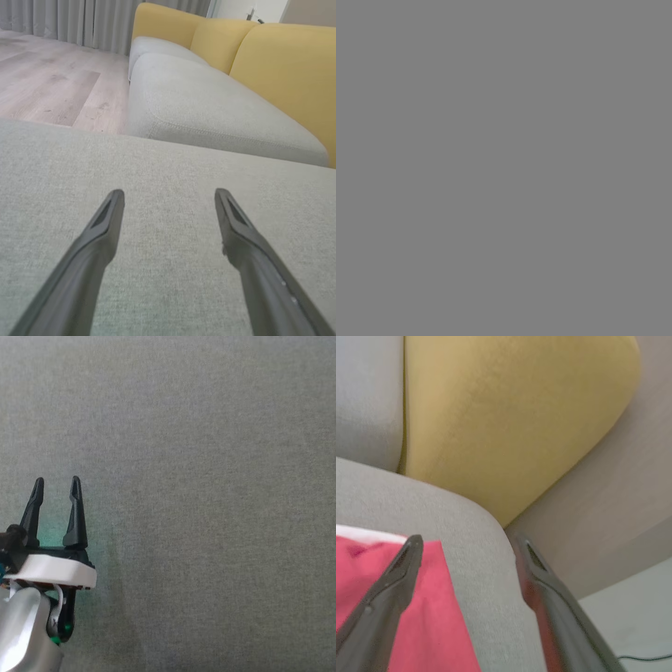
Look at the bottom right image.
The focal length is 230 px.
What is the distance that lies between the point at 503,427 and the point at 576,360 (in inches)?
5.14

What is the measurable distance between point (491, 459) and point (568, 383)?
0.528 feet

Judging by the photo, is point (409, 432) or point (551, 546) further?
point (551, 546)

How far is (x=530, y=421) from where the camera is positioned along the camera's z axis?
393 mm

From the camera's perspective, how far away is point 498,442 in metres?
0.403

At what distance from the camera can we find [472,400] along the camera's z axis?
36.1 cm

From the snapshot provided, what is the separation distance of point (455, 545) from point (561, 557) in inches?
12.47

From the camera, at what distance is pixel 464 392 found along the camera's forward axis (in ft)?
1.189

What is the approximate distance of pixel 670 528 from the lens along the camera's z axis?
443 mm

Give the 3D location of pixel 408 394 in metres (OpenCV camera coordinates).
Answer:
(-0.252, -0.291, 0.592)

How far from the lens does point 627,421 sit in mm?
483

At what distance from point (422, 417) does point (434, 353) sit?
0.145m

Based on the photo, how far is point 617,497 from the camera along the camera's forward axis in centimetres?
47.8

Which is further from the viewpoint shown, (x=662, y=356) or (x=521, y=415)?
(x=662, y=356)

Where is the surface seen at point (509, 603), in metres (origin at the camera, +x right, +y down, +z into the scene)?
(0.007, 0.127, 0.288)

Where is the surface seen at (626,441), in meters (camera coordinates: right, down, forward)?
(0.227, -0.115, 0.479)

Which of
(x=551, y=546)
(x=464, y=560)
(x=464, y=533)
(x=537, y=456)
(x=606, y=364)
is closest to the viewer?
(x=464, y=560)

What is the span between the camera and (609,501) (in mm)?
486

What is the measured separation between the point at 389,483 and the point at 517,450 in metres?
0.230

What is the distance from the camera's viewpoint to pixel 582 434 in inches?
17.67

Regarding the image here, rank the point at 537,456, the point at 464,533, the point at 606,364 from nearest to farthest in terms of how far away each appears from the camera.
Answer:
the point at 464,533 < the point at 606,364 < the point at 537,456

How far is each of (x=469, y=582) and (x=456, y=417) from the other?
26.3 cm

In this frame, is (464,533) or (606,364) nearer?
(464,533)
